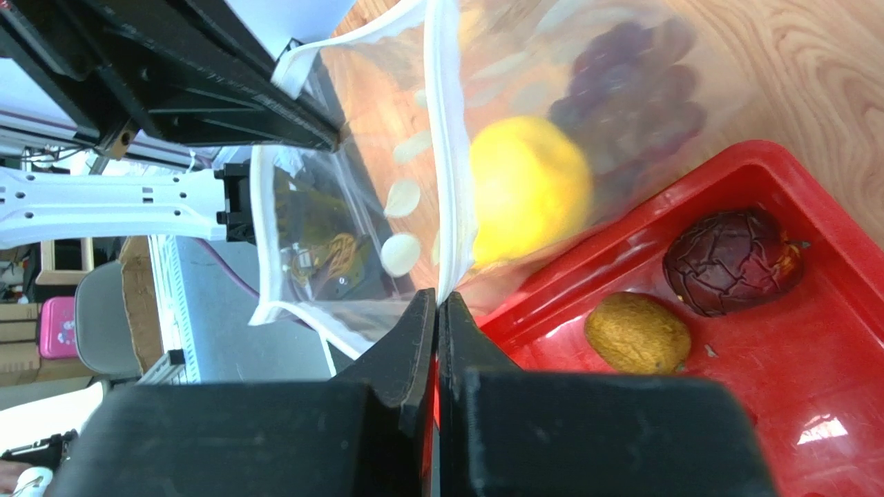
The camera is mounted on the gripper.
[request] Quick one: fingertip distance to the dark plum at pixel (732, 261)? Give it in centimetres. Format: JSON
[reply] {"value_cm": 19.9}
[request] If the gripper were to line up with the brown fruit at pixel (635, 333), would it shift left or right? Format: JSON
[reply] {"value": "right"}
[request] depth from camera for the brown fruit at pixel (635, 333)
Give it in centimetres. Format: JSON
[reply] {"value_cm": 29.9}
